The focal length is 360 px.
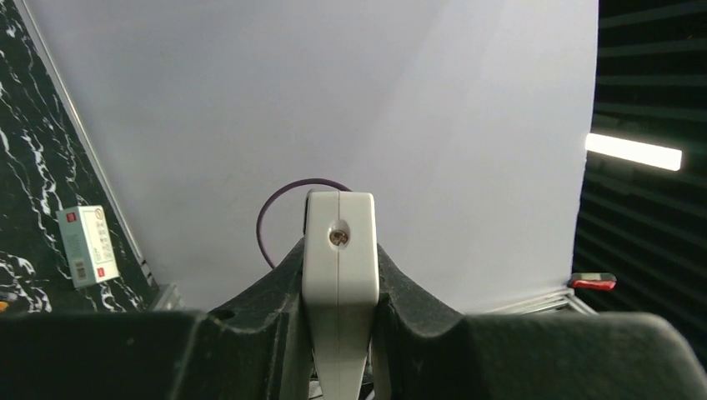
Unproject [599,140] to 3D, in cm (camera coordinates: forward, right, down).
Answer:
(229.3, 162.1, -40.6)

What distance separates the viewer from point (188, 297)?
2.615ft

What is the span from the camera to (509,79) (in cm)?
69.5

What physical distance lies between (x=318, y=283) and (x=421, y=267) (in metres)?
0.777

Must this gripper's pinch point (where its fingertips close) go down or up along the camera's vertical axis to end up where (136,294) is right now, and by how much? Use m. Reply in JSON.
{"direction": "down", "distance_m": 0.147}

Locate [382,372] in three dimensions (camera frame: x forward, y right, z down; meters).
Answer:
(0.091, 0.009, 0.043)

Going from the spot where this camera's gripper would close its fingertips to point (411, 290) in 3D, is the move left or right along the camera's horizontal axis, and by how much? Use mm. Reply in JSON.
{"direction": "right", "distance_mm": 19}

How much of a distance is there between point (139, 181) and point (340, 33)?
475mm

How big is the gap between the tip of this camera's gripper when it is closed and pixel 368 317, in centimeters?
5.6

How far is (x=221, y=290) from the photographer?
2.622 feet

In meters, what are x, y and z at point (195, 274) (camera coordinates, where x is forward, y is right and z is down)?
(0.779, -0.328, 0.154)

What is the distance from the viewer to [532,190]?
79.2cm

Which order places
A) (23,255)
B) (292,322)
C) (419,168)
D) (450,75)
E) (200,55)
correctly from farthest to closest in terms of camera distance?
(419,168)
(450,75)
(200,55)
(23,255)
(292,322)

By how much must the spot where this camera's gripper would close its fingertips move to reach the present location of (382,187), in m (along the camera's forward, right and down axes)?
(0.602, 0.076, -0.052)

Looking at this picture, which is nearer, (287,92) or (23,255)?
(23,255)

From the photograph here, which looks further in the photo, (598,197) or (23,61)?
(598,197)

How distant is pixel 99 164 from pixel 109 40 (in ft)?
0.718

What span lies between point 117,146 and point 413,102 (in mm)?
567

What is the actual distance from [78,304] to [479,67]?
2.520ft

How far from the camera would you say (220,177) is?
71.1 centimetres

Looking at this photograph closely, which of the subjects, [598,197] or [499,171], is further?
[598,197]

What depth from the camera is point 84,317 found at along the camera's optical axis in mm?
34

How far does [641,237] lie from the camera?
2.219 meters

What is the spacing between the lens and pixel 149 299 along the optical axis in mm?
686

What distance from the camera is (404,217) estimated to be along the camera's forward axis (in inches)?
30.86

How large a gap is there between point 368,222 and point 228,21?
25.64 inches

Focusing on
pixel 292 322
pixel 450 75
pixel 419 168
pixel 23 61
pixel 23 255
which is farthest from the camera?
pixel 419 168
